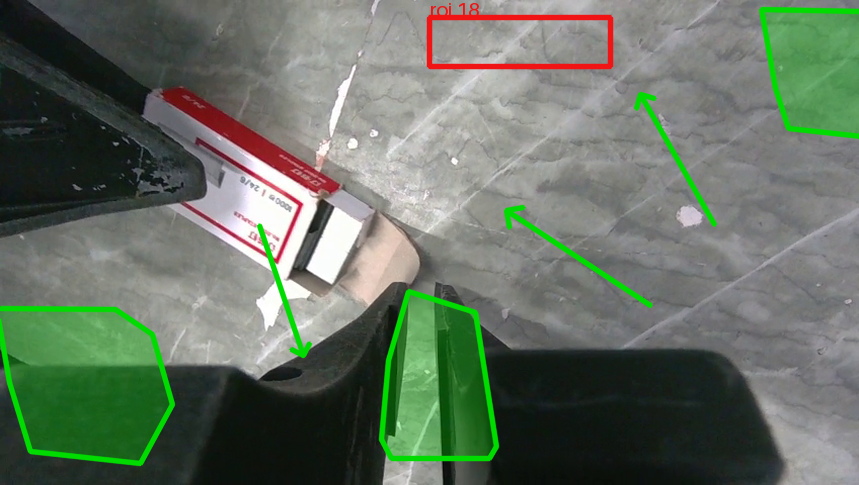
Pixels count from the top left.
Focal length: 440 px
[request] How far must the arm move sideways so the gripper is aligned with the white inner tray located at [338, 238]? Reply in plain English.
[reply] The horizontal offset in the image from the tool tip to the white inner tray located at [338, 238] is 1.2 inches to the left.
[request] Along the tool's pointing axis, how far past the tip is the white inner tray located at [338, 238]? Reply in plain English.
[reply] The forward offset of the white inner tray located at [338, 238] from the gripper's fingertips along the approach axis is 0.8 inches.
